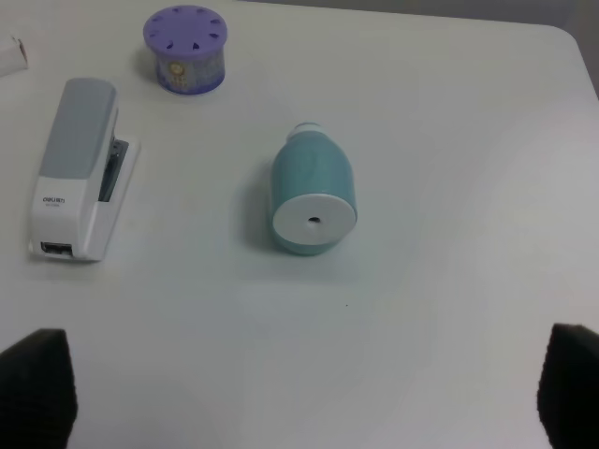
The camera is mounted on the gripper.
**To set a cup at the far right of the pair in the image, next to which object should it go, the stapler at <79, 169> or the sharpener at <314, 191>?**
The sharpener

**If you numbered the stapler at <79, 169> and the sharpener at <314, 191> from left to right, which would get number 1: the sharpener at <314, 191> or the stapler at <79, 169>?**
The stapler

